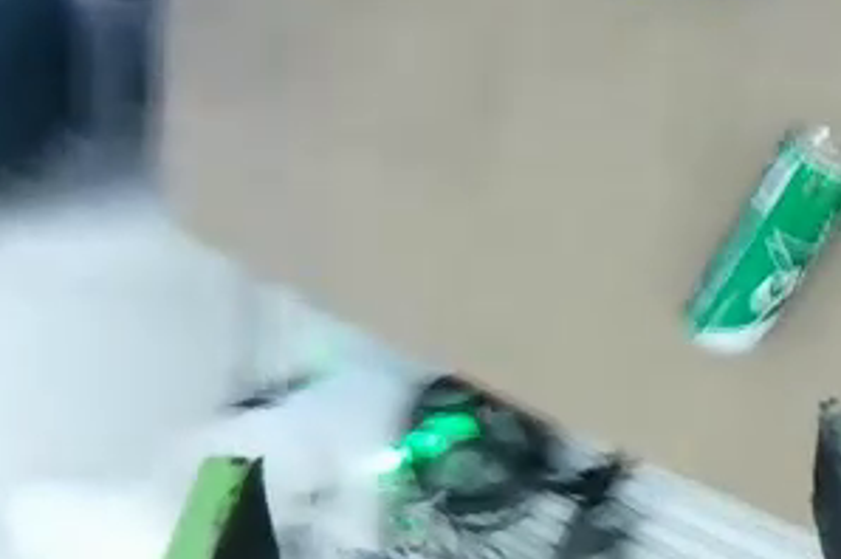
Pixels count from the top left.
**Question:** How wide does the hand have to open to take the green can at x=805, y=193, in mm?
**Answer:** 46

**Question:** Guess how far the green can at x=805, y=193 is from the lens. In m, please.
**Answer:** 0.537

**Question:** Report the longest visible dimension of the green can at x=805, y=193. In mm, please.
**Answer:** 140

